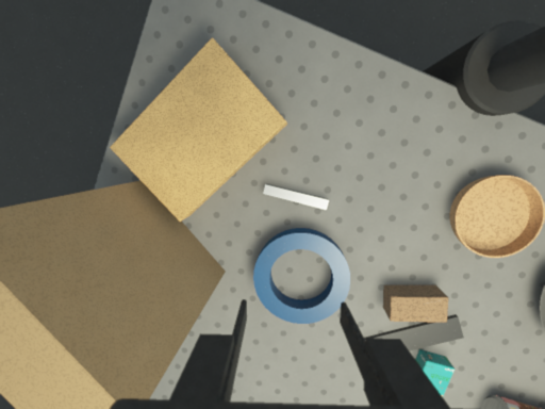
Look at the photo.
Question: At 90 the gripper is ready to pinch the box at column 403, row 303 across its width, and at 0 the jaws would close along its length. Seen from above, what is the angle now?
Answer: around 3°

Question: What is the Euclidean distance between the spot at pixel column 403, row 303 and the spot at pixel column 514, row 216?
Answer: around 16.0 centimetres

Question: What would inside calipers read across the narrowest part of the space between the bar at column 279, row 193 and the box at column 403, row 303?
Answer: around 12.2 centimetres

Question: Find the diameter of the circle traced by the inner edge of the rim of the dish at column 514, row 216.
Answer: around 8.9 centimetres

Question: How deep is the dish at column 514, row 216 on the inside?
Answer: around 1.7 centimetres

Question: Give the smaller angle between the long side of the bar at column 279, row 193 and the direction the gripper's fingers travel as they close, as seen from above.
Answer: around 13°

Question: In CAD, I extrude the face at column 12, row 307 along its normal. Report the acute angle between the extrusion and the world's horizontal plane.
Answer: around 90°

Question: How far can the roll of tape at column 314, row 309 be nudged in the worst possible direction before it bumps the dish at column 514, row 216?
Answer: around 12.5 centimetres

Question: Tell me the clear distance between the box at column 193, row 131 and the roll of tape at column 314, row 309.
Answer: around 8.9 centimetres

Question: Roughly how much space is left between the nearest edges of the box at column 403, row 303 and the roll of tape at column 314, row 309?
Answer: around 4.6 centimetres

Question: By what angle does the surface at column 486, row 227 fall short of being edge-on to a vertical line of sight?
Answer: around 90°

